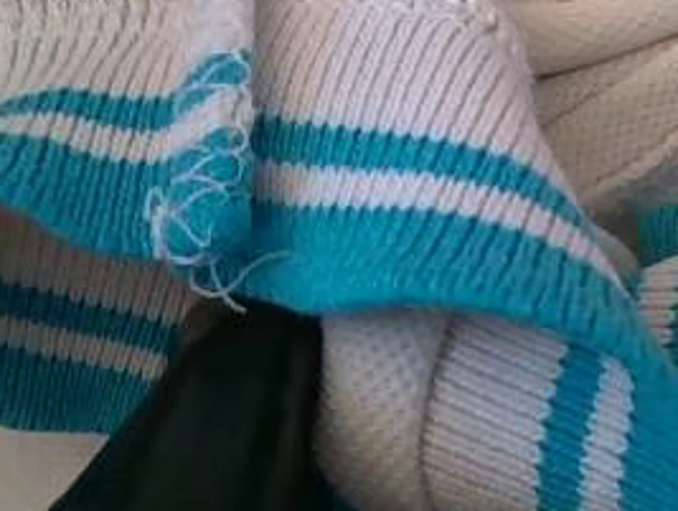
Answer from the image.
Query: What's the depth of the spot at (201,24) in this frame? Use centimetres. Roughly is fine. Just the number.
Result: 8
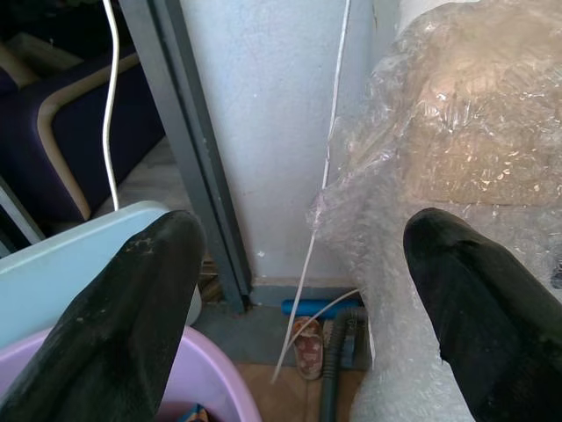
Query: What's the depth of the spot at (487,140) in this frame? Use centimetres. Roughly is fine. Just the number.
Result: 13
